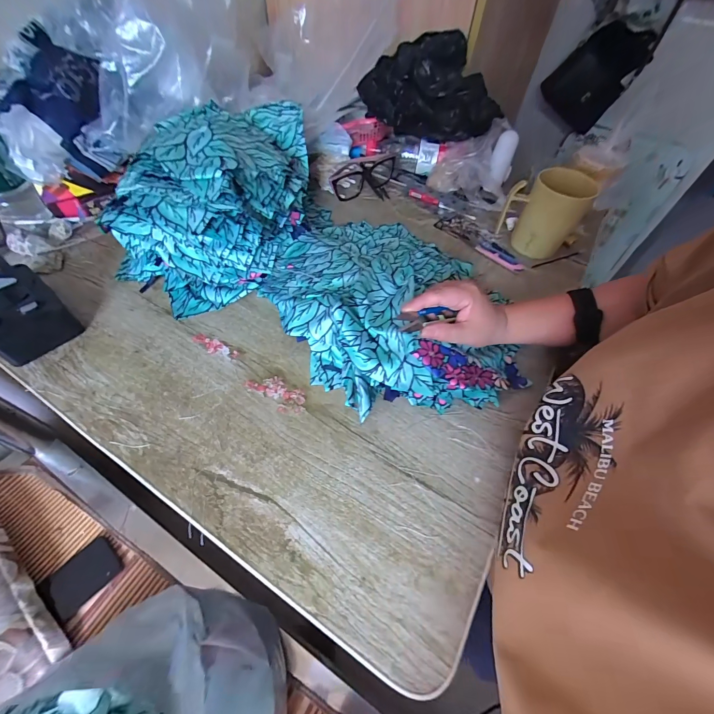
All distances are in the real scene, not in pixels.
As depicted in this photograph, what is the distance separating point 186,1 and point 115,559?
834 millimetres

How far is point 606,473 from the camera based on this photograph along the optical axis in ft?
0.752

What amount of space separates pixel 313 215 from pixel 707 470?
0.551m

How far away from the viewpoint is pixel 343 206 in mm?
593

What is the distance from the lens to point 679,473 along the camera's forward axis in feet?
0.593

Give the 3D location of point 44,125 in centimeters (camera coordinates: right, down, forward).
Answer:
(-41.2, -30.4, 43.9)

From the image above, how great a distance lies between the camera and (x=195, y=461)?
1.085 feet

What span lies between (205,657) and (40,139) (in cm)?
69.1

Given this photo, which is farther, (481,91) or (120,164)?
(481,91)

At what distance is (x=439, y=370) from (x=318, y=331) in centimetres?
14.3

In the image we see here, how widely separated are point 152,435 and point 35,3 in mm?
587

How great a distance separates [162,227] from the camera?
1.279 ft

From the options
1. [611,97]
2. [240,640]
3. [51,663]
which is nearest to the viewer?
[240,640]

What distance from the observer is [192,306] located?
0.439 m

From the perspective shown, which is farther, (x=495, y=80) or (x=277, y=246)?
(x=495, y=80)

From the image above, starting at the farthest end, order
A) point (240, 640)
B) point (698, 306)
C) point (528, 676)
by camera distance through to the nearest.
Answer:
1. point (240, 640)
2. point (698, 306)
3. point (528, 676)

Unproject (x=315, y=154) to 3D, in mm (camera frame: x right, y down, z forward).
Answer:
(-76, -367, 605)

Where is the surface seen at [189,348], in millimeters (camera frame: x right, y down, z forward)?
(-202, -10, 403)

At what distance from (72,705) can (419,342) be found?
1.328 ft

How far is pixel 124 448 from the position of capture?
13.11 inches

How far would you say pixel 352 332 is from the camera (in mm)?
359

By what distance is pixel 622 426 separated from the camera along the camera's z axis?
0.234 m

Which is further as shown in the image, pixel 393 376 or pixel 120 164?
pixel 120 164
